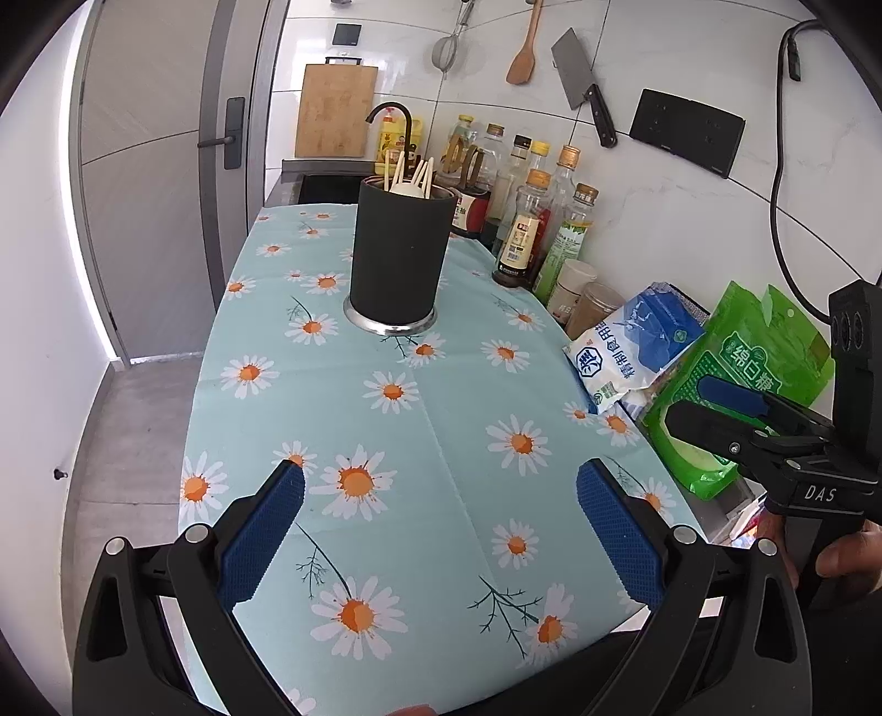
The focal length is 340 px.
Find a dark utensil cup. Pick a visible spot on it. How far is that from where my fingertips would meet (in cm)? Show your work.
Where the fingertips would meet: pixel (442, 457), depth ≈ 13.1 cm
Dark utensil cup: pixel (402, 234), depth ≈ 31.8 cm
Ahead = object depth - fingertip depth = 31.8 - 13.1 = 18.7 cm
Right of the fingertips ≈ -4.0 cm
Down from the fingertips ≈ -16.7 cm
Distance = √(ahead² + right² + down²) = √(18.7² + (-4.0)² + (-16.7)²) = 25.4 cm
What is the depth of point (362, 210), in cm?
31.9
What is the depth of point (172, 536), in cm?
78.7
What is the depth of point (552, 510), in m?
0.262
